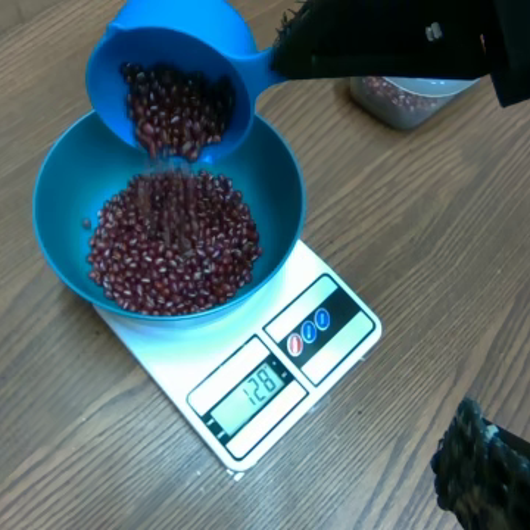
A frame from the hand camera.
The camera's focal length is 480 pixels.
the white scale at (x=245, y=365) forward separation from the gripper tips along the tool axis - 0.198 meters
gripper aim correction toward the blue scoop at (x=189, y=34) - left: 0.014 meters, up: 0.072 meters
the blue bowl at (x=92, y=167) fingertip range - 0.283 meters
forward reach from the jaw tips to the display - 0.174 meters
lateral correction for the white scale - right
distance camera to the blue scoop at (x=189, y=34) - 0.203 meters
